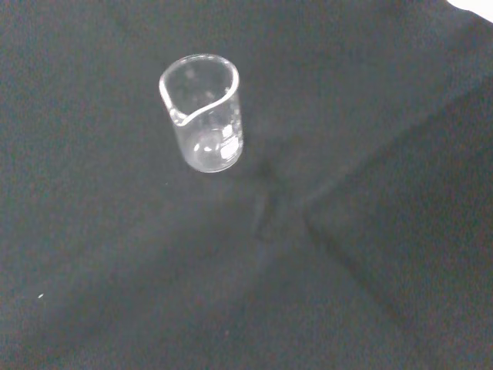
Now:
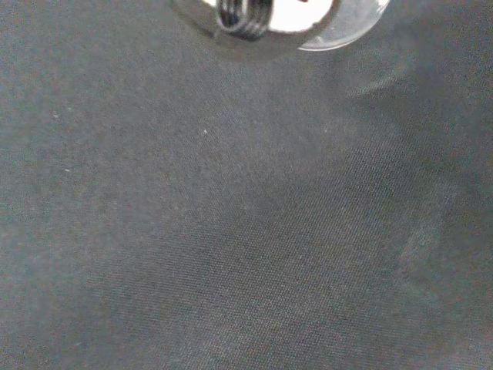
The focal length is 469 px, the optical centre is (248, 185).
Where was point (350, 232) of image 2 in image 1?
[234, 216]
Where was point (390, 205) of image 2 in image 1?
[252, 202]
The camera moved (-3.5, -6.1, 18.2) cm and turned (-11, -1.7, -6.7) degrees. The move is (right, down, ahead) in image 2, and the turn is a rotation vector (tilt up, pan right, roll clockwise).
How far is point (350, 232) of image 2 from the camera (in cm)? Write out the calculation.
Match in image 1: (234, 216)
Lens distortion: small
With the camera's turn undone = (234, 216) rotated by (11, 1.7, 6.7) degrees = (250, 125)
Shift in y = 125 − 232 = -107 px
Pixels from centre = 125 − 185 = -60 px
Depth = (focal length × move down − pixels from centre × move ahead) / shift = (469 × (-6.1) − (-60) × 18.2) / (-107) = (-2860.9 − (-1092)) / (-107) = -1768.9 / (-107) = 16.5 cm
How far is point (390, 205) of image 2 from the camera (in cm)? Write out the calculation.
Match in image 1: (252, 202)
Lens distortion: small
With the camera's turn undone = (252, 202) rotated by (11, 1.7, 6.7) degrees = (269, 113)
Shift in x = 269 − 390 = -121 px
Pixels from centre = 269 − 248 = 21 px
Depth = (focal length × move right − pixels from centre × move ahead) / shift = (469 × (-3.5) − 21 × 18.2) / (-121) = (-1641.5 − 382.2) / (-121) = -2023.7 / (-121) = 16.7 cm
